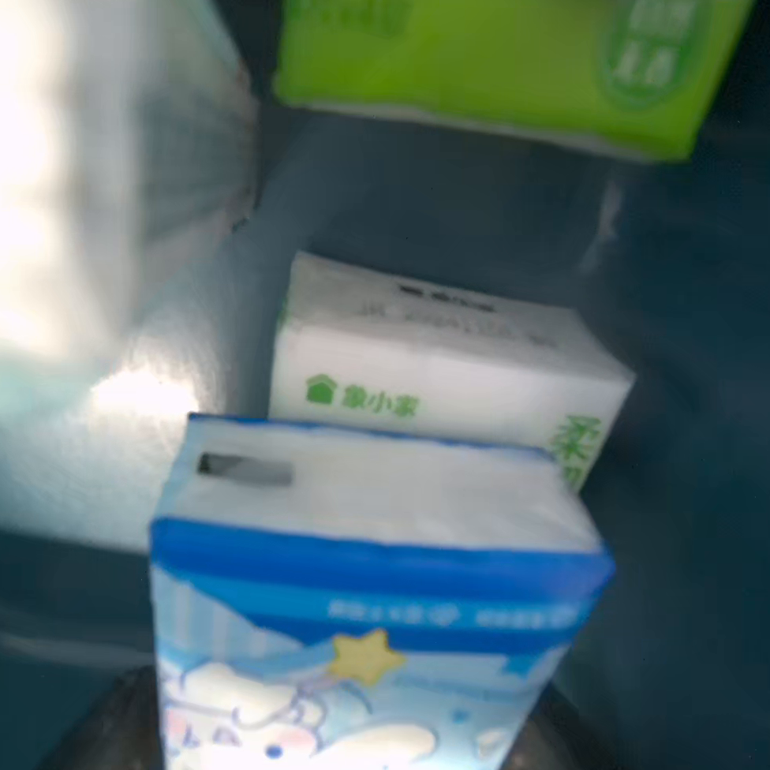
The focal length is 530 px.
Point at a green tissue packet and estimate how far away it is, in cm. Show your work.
Location: (489, 44)
Edges: (284, 22), (721, 75)
Apparent size = sqrt((721 - 284)**2 + (75 - 22)**2) = 440 px
True size ~ 4.9 cm
Depth = focal length * true size / apparent size = 530 * 4.9 / 440 = 5.9 cm
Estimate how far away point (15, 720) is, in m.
0.117
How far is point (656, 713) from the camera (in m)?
0.082
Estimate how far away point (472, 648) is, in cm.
6.1
